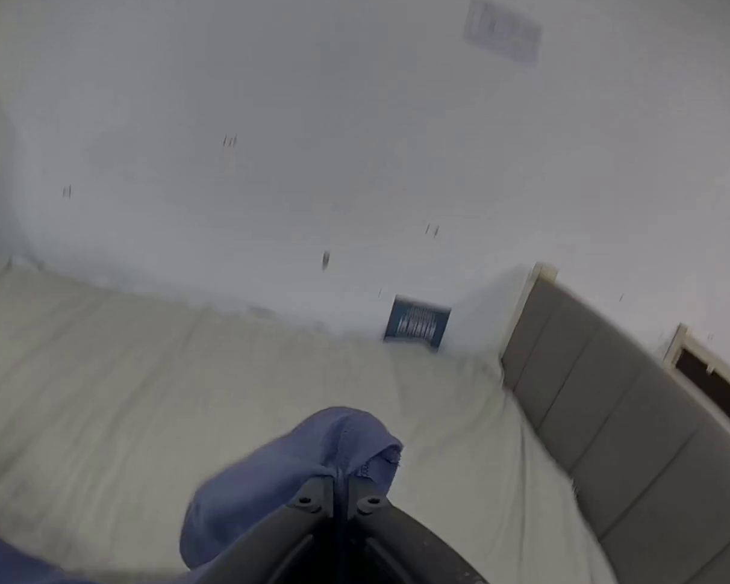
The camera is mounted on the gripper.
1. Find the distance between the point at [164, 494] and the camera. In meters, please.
0.352 m
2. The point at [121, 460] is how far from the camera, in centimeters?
37.2 cm
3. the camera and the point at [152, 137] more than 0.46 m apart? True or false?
true
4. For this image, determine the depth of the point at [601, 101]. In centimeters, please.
80.8 cm
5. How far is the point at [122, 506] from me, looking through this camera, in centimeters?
30.9 cm
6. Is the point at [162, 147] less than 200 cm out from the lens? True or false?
true
